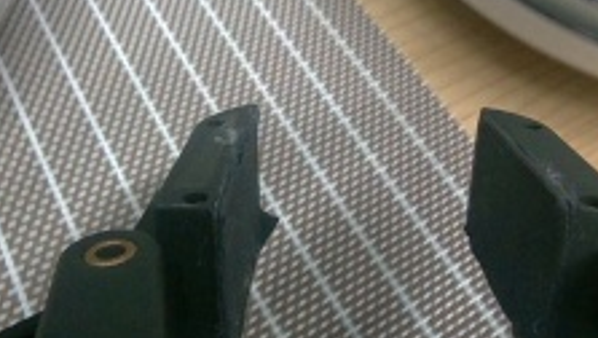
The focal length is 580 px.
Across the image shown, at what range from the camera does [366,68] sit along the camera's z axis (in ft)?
0.48

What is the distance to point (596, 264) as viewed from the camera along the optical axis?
6.5 cm

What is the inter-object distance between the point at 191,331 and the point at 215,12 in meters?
0.10

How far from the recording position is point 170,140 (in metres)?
0.13

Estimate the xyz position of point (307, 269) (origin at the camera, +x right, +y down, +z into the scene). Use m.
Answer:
(0.002, 0.020, 0.119)

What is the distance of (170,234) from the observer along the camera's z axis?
6.3cm

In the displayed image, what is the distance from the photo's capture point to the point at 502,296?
0.09 m

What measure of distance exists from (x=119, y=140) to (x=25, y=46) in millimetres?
36

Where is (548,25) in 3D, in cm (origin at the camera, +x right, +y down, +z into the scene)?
(5.3, -3.0, 12.0)

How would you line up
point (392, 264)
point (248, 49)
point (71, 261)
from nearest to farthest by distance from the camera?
1. point (71, 261)
2. point (392, 264)
3. point (248, 49)

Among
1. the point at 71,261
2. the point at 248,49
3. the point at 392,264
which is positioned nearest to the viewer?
the point at 71,261

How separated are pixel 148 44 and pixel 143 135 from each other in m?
0.03

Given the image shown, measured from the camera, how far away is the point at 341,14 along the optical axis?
6.08 inches

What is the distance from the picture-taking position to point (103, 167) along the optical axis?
126mm

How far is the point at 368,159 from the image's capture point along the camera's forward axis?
0.13m

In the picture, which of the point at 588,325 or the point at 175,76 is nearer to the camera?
the point at 588,325

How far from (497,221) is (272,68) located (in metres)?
0.08

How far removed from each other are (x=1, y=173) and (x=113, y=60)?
3.6 centimetres

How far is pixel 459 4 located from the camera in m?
0.16

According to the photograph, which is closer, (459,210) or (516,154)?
(516,154)

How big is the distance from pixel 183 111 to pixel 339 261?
0.05 m

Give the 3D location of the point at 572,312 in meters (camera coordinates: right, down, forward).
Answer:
(0.032, 0.017, 0.069)

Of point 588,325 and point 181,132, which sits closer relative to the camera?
point 588,325
